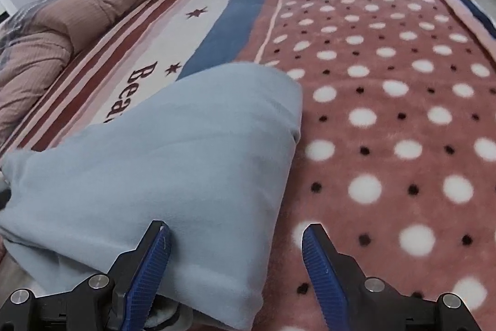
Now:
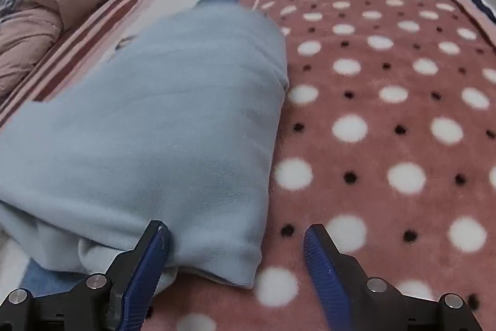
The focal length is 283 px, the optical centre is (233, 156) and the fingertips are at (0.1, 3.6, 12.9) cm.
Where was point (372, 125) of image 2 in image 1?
[386, 185]
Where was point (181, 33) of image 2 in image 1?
[196, 88]
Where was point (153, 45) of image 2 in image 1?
[169, 99]
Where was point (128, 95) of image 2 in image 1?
[142, 143]
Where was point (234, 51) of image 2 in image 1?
[246, 103]
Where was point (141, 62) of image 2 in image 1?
[158, 115]
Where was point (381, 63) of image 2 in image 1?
[396, 112]
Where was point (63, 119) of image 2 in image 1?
[79, 161]
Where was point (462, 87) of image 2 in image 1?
[475, 137]
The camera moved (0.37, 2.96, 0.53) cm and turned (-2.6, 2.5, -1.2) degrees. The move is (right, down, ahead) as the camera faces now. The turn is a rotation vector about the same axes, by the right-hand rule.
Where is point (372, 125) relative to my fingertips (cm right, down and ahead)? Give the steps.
In image 1: (386, 185)
Lens distortion: too large to triangulate
Depth by eye ~ 14.6 cm
Right of the camera ~ 7.9 cm
Down from the camera ~ -1.7 cm
From the fingertips = (right, down, depth) - fingertips = (7.9, -1.7, 14.6) - (0.1, 3.6, 12.9) = (7.8, -5.3, 1.7) cm
If I closed now, would that point be between the fingertips? no
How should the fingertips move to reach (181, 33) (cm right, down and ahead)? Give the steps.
In image 1: (196, 88)
Lens distortion: too large to triangulate
Depth by eye ~ 16.9 cm
Right of the camera ~ -3.4 cm
Down from the camera ~ -8.0 cm
From the fingertips = (right, down, depth) - fingertips = (-3.4, -8.0, 16.9) - (0.1, 3.6, 12.9) = (-3.5, -11.6, 4.0) cm
If I closed now, would that point be between the fingertips? no
